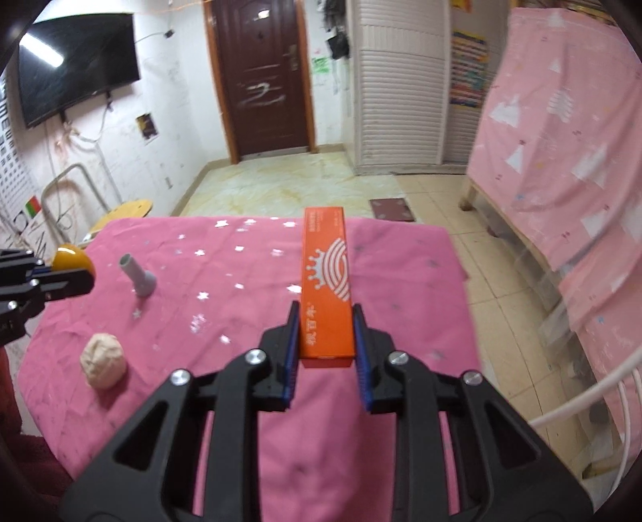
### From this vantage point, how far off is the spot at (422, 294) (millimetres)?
208

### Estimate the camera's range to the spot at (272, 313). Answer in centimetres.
21

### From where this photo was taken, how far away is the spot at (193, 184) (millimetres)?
2039

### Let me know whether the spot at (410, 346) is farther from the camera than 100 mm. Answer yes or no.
yes

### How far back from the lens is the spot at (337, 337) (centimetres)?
10

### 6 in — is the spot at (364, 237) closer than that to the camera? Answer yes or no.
no

